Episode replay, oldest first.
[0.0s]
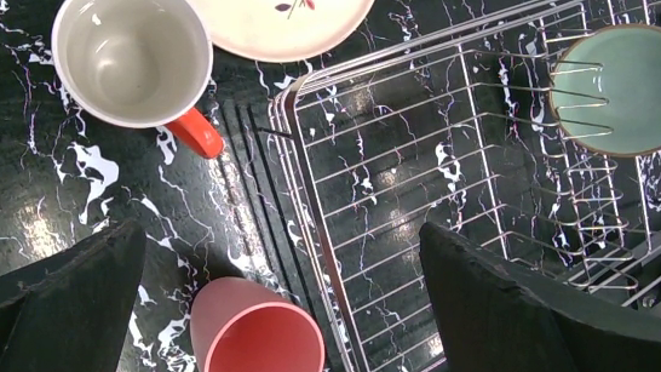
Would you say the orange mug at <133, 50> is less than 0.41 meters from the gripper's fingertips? yes
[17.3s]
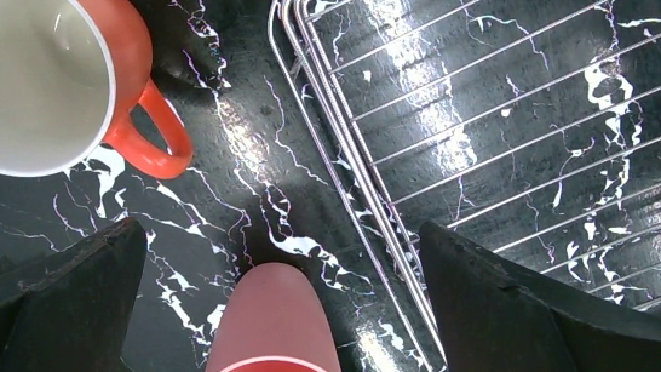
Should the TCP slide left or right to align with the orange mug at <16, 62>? left
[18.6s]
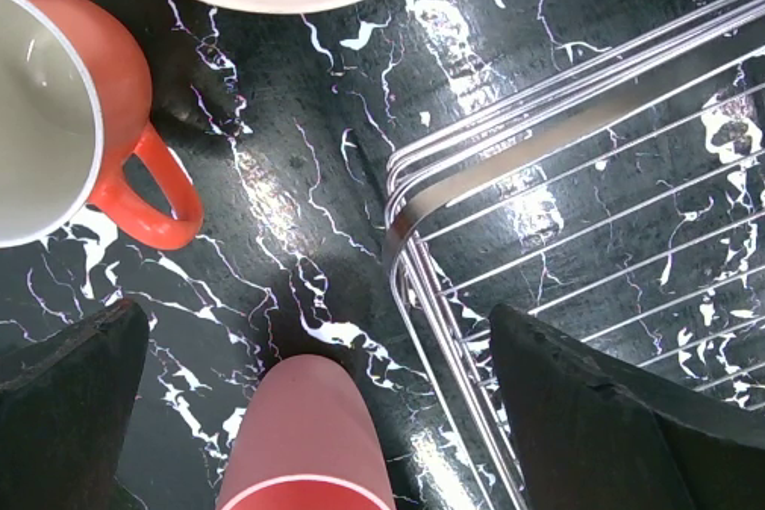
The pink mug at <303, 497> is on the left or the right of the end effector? left
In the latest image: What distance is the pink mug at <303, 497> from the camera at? about 0.295 meters
